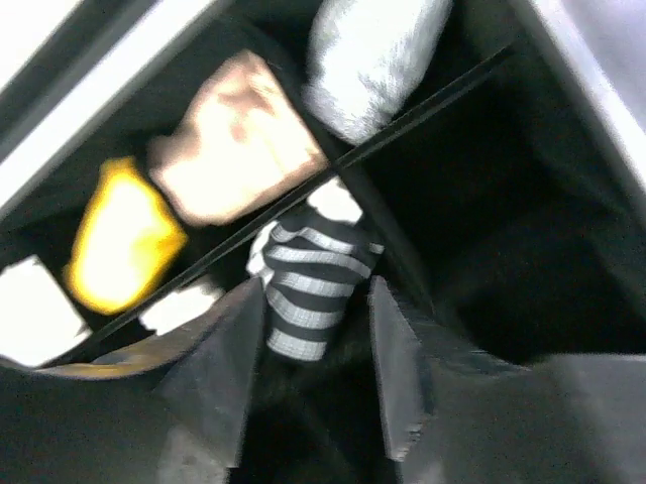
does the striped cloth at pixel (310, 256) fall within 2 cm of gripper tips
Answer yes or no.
No.
